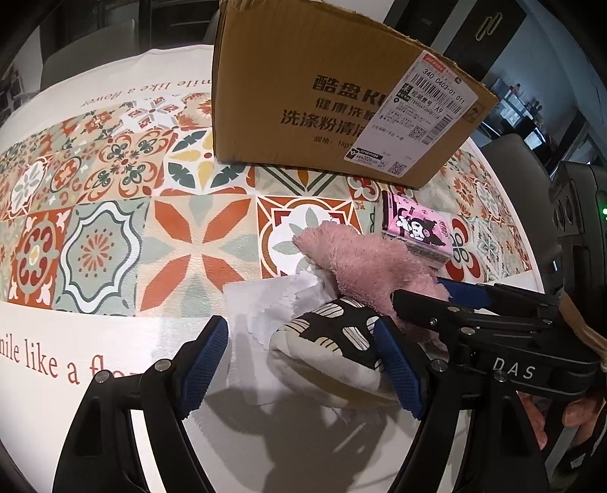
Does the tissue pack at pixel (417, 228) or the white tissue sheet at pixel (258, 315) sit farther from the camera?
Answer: That's the tissue pack.
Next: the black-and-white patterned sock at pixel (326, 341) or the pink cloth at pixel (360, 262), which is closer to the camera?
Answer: The black-and-white patterned sock is closer to the camera.
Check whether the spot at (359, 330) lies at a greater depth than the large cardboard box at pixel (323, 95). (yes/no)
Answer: No.
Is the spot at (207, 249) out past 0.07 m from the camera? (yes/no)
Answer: Yes.
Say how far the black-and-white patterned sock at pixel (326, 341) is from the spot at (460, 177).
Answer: It's about 36.8 cm.
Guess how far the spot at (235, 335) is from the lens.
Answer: 13.6 cm, roughly.
